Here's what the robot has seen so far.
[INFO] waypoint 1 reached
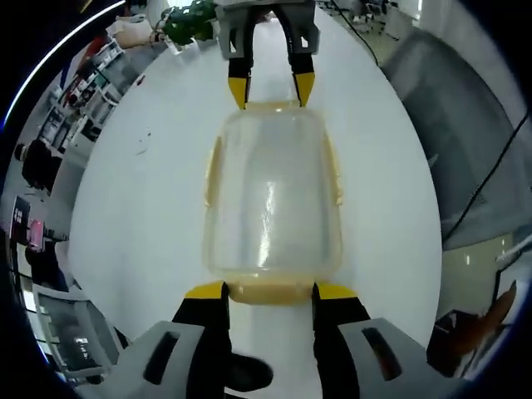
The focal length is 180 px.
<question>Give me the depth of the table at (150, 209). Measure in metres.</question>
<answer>around 0.280 metres</answer>
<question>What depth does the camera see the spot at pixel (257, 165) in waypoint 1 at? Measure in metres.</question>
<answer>around 0.220 metres</answer>
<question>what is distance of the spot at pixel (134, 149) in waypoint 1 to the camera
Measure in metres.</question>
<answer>around 0.361 metres</answer>
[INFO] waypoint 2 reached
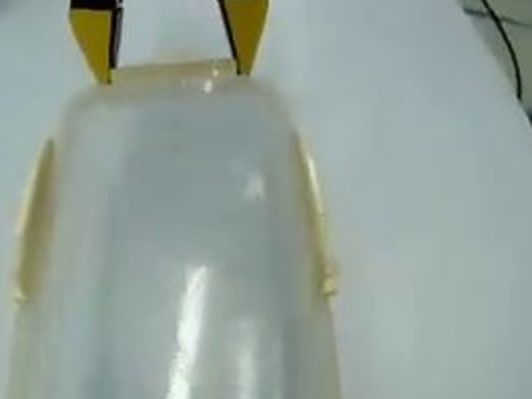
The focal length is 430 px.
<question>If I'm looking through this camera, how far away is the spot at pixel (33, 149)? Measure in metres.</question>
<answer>around 0.294 metres</answer>
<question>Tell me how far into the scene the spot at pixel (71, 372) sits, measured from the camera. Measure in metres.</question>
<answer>around 0.175 metres</answer>
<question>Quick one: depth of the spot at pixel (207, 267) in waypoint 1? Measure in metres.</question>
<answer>around 0.216 metres</answer>
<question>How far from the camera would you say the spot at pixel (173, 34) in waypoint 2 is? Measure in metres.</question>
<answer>around 0.367 metres</answer>
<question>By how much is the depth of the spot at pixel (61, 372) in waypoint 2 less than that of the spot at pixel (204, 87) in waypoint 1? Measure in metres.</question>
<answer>0.192 metres</answer>
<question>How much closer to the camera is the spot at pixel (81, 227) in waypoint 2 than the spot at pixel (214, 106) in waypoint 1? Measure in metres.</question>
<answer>0.113 metres</answer>
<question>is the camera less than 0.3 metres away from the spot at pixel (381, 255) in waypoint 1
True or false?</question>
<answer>true</answer>
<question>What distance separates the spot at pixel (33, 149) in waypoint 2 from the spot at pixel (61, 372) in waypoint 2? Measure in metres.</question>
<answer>around 0.191 metres</answer>
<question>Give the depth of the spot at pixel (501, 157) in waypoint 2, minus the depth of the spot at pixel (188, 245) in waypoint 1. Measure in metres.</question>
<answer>0.053 metres</answer>
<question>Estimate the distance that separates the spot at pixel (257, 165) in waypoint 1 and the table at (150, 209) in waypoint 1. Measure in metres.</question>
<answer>around 0.229 metres</answer>
